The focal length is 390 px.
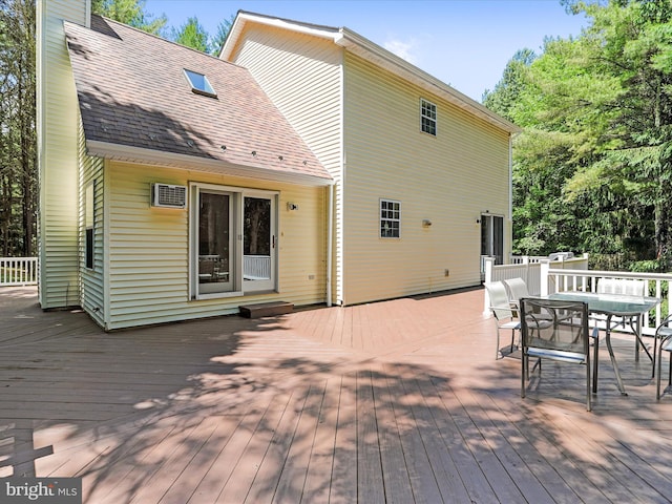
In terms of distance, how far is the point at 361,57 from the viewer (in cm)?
842

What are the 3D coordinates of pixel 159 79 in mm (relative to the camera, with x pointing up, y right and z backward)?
(3560, -3646, -8000)

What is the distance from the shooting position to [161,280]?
20.9ft

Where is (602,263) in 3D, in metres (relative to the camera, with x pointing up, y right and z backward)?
(-0.50, 12.05, -17.58)

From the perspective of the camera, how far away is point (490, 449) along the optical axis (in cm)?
254

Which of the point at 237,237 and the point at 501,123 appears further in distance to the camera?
the point at 501,123

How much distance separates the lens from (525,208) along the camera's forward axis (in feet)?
69.0

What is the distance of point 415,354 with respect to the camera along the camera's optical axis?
480 centimetres

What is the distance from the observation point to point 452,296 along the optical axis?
32.4ft

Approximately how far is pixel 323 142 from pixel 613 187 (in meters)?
11.0

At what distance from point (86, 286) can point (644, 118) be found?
728 inches

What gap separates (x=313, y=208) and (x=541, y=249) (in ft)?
54.1

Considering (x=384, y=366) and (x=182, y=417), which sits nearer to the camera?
(x=182, y=417)

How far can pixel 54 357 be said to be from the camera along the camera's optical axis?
4691 millimetres

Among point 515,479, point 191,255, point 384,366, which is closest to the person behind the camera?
point 515,479

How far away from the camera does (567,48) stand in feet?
45.5

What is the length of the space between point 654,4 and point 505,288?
42.1 feet

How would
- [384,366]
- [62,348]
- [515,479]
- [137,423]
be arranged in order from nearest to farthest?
[515,479], [137,423], [384,366], [62,348]

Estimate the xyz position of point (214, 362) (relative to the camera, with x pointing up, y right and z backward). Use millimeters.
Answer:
(-1270, -1390, -4449)

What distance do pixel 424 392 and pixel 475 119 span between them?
10.7m

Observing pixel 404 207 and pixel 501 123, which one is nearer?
pixel 404 207

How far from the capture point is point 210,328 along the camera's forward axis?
20.3 feet

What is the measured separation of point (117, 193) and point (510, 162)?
12679mm
